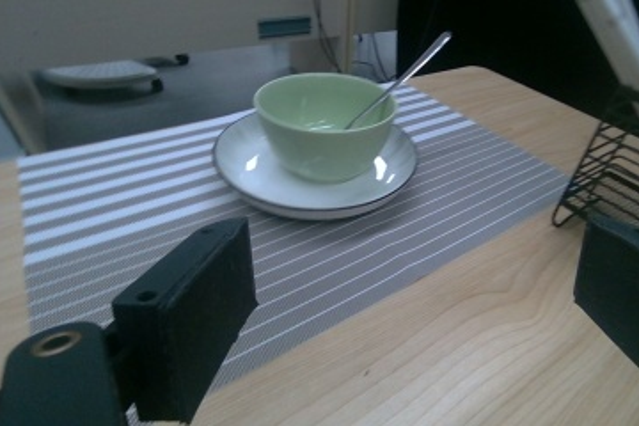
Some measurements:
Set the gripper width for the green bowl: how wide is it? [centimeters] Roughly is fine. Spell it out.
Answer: ten centimetres
